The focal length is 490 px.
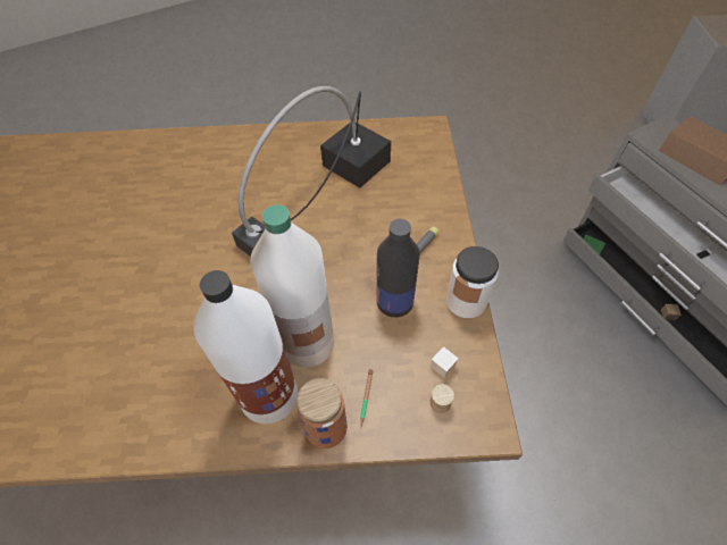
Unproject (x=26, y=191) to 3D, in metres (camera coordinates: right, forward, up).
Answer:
(-0.685, 1.003, 0.165)

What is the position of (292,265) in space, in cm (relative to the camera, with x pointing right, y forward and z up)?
(-8.2, 57.2, 0.9)

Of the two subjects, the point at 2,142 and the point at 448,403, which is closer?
the point at 448,403

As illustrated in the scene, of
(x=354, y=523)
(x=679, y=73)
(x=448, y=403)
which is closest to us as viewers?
(x=448, y=403)

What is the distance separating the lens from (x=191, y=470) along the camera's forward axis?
69.0cm

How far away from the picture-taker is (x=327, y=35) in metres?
2.676

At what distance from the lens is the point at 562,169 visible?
2067mm

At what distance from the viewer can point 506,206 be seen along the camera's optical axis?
195.7 cm

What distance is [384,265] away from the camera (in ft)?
2.340

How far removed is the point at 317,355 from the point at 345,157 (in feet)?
1.341

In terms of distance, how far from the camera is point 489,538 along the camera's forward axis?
1.299 metres

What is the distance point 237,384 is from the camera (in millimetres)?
600

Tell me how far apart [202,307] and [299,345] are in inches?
8.49

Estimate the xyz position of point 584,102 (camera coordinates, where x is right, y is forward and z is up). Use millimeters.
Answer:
(1036, 2314, 796)

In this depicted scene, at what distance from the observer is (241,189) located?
0.808 meters

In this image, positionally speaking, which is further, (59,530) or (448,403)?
(59,530)

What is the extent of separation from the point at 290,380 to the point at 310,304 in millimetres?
124

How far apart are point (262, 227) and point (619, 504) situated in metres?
1.216

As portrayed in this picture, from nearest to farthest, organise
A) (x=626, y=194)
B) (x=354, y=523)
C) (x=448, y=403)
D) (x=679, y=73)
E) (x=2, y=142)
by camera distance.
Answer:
(x=448, y=403) < (x=2, y=142) < (x=354, y=523) < (x=626, y=194) < (x=679, y=73)

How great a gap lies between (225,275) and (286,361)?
0.197 metres

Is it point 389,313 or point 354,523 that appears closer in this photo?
point 389,313

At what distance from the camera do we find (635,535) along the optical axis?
129.7 centimetres

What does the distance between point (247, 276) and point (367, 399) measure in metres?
0.311
